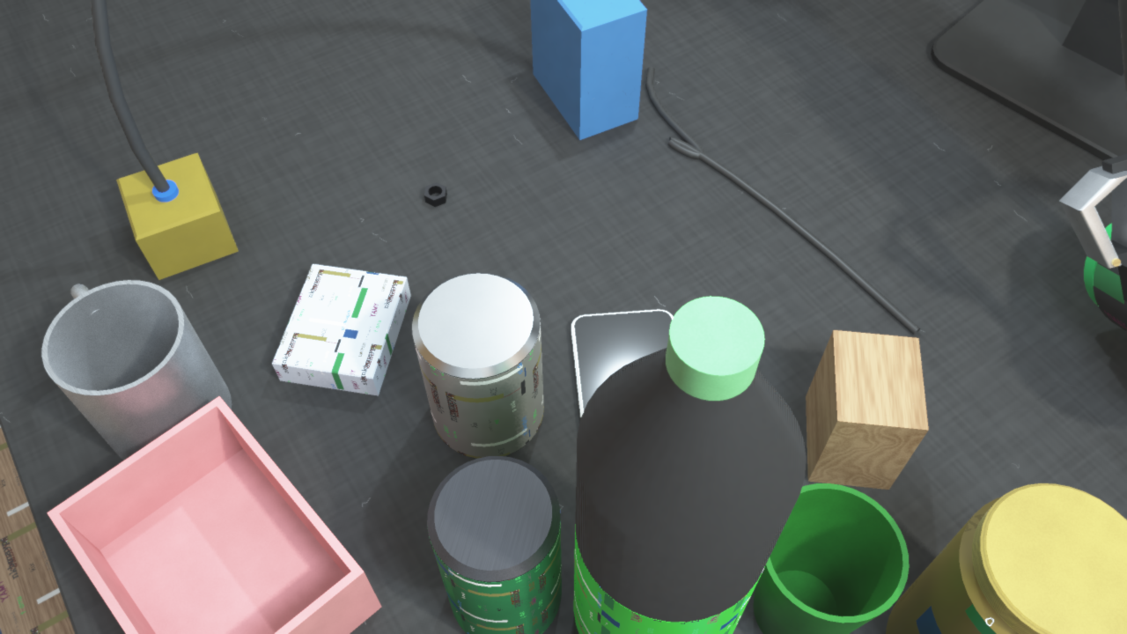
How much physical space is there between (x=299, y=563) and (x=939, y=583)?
0.361 metres

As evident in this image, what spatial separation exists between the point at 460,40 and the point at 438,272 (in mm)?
258

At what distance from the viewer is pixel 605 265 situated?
711 millimetres

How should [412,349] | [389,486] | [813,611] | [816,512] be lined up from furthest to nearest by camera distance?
[412,349], [389,486], [816,512], [813,611]

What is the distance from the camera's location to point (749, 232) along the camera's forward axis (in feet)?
2.392

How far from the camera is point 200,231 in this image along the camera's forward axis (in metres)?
0.685

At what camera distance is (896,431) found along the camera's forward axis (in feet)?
1.799

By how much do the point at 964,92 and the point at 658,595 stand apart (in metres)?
0.607

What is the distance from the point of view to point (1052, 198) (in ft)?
2.450

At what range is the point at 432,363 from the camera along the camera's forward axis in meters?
0.538

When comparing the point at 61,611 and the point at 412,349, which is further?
the point at 61,611

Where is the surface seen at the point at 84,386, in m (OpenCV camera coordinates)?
(-0.300, 0.043, 0.601)

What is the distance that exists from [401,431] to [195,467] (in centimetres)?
12.9

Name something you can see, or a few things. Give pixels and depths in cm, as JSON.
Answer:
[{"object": "nut", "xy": [434, 190], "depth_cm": 74.9}, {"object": "cup", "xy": [831, 564], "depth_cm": 55.6}]

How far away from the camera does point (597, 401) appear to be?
1.212 feet

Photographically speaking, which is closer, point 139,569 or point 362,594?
point 362,594

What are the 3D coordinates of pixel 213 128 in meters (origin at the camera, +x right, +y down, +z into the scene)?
(-0.289, -0.156, 0.793)

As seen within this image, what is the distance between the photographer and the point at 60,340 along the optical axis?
1.877 feet
